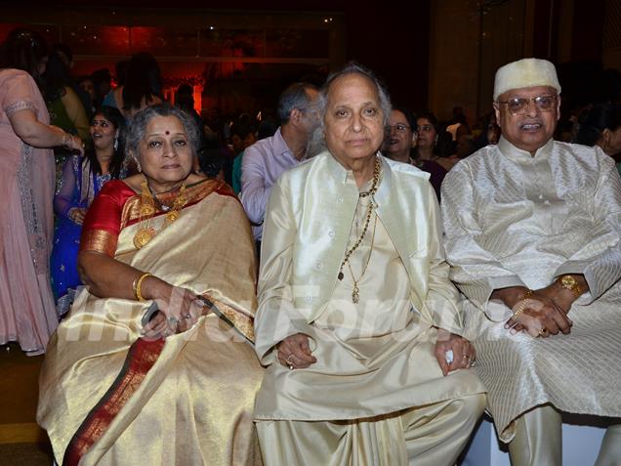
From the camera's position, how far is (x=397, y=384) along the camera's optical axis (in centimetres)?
254

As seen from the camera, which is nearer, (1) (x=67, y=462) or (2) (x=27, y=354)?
(1) (x=67, y=462)

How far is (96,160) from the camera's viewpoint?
4391 mm

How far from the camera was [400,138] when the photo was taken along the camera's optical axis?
13.2ft

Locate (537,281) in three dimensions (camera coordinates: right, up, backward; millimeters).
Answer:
(921, -198, -2869)

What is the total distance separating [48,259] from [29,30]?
5.10 ft

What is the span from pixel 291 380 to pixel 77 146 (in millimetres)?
2536

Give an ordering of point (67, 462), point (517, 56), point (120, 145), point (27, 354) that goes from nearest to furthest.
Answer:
point (67, 462)
point (120, 145)
point (27, 354)
point (517, 56)

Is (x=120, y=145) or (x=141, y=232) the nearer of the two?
(x=141, y=232)

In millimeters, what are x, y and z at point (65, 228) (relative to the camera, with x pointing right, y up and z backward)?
(-1507, 30, -4335)

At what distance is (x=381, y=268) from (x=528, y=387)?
0.72m

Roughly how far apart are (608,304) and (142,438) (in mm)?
1871

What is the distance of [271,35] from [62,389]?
1408cm

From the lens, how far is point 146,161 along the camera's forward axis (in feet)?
10.2

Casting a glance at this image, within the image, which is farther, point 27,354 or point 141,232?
point 27,354

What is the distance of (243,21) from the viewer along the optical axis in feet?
50.5

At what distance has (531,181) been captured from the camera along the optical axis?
3.07m

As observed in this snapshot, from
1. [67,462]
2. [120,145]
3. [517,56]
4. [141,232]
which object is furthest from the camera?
[517,56]

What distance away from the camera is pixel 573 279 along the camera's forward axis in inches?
108

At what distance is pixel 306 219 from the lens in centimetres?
282

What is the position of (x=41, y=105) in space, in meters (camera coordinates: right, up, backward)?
(-1.70, 0.81, -4.44)

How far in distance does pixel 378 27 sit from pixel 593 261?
541 inches

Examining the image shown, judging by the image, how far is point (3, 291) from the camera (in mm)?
4601
